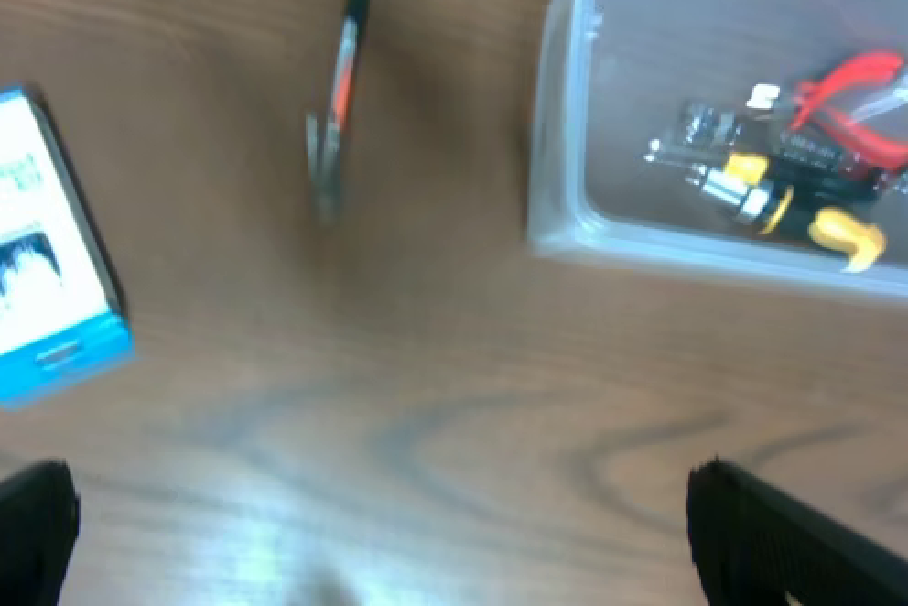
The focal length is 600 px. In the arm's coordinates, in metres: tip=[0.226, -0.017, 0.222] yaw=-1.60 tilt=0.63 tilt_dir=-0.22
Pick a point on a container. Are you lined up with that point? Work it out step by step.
Container: pixel (681, 22)
Going straight down, the gripper lands at: (342, 406)
Gap right in the picture ≈ 0.212 m
Gap up in the picture ≈ 0.243 m
Picture right, in the arm's axes = (cos(yaw), sin(yaw)) = (cos(-1.60), sin(-1.60)) = (-0.029, -1.000)
Picture up, in the arm's axes = (-sin(yaw), cos(yaw)) = (1.000, -0.029)
Move = gap right × picture right + gap up × picture up = 0.212 × (-0.029, -1.000) + 0.243 × (1.000, -0.029) = (0.237, -0.219) m
Goal = tip + move = (0.226, -0.017) + (0.237, -0.219) = (0.463, -0.236) m
Distance to move = √(0.237² + (-0.219)²) = 0.323 m
Lined up (within 0.02 m)? 0.323 ≥ 0.02, so no
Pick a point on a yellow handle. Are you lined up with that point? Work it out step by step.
Yellow handle: pixel (841, 233)
Going straight down, the gripper lands at: (342, 406)
Gap right in the picture ≈ 0.286 m
Gap up in the picture ≈ 0.100 m
Picture right, in the arm's axes = (cos(yaw), sin(yaw)) = (cos(-1.60), sin(-1.60)) = (-0.029, -1.000)
Picture up, in the arm's axes = (-sin(yaw), cos(yaw)) = (1.000, -0.029)
Move = gap right × picture right + gap up × picture up = 0.286 × (-0.029, -1.000) + 0.100 × (1.000, -0.029) = (0.092, -0.289) m
Goal = tip + move = (0.226, -0.017) + (0.092, -0.289) = (0.318, -0.306) m
Distance to move = √(0.092² + (-0.289)²) = 0.303 m
Lined up (within 0.02 m)? 0.303 ≥ 0.02, so no
